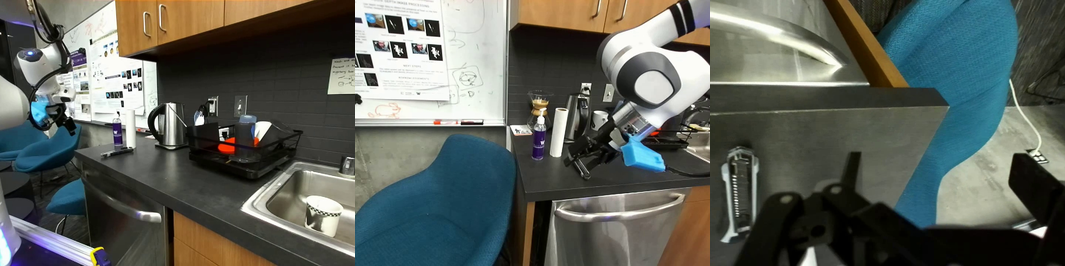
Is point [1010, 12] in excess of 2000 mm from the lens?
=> No
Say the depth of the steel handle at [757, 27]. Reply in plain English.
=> Estimated at 266 mm.
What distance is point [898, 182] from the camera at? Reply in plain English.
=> It's about 429 mm away.
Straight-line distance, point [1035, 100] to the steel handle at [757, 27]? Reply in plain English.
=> I get 2249 mm.
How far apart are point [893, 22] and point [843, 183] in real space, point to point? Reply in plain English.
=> My estimate is 609 mm.
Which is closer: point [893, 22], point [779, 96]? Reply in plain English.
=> That's point [779, 96].
